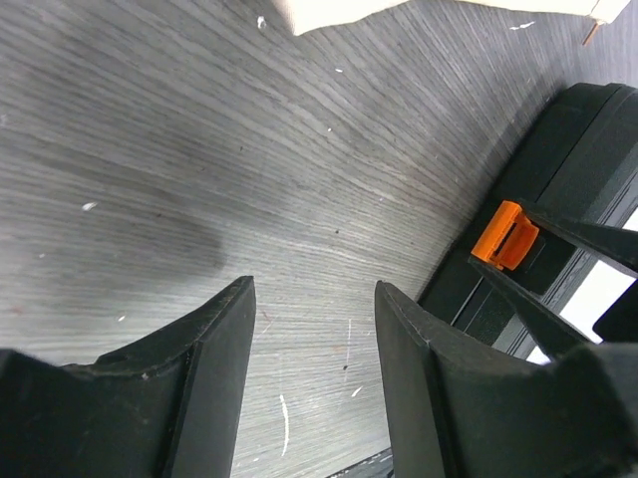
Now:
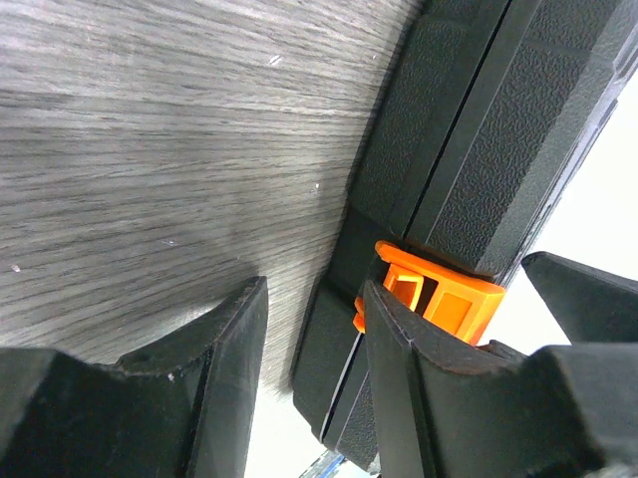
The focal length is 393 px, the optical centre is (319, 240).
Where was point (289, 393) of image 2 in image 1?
hidden
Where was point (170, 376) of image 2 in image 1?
on the gripper
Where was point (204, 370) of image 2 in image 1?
on the gripper
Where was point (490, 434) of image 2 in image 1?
on the gripper
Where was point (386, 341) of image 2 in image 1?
on the gripper
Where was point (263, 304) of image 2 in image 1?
on the gripper
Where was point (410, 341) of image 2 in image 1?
on the gripper
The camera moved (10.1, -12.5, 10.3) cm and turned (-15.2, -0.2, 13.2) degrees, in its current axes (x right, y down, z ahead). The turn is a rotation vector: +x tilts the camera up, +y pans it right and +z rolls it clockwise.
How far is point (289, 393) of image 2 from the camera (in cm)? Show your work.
In image 1: hidden, so can't triangulate
Estimated depth ~ 23.6 cm
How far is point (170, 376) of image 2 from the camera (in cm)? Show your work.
In image 1: it moves with the camera, so can't triangulate
Estimated depth ~ 5.3 cm
